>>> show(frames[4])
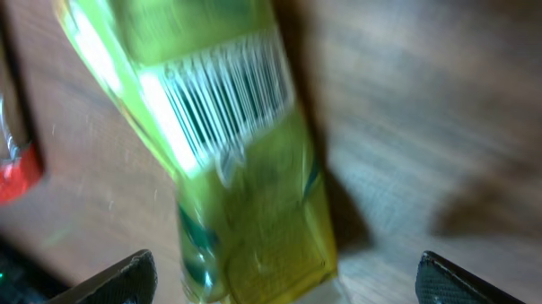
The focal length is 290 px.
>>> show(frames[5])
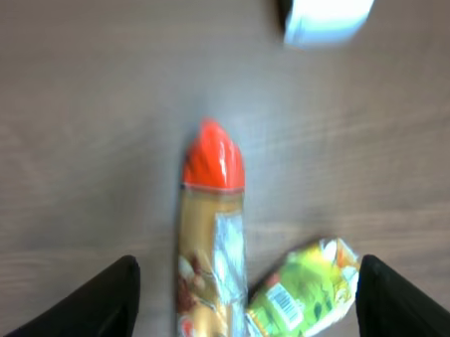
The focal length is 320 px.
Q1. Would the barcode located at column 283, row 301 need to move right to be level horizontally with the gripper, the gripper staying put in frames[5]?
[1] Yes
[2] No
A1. [2] No

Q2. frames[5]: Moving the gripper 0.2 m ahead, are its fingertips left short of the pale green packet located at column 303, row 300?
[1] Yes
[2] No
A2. [2] No

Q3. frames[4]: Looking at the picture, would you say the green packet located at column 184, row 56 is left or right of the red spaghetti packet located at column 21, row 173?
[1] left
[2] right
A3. [2] right

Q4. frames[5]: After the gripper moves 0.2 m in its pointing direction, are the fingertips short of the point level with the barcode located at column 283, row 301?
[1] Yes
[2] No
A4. [2] No

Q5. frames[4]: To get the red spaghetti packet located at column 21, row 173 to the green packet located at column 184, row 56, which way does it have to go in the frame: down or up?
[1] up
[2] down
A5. [1] up

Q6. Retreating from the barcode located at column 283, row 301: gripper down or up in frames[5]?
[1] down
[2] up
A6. [2] up

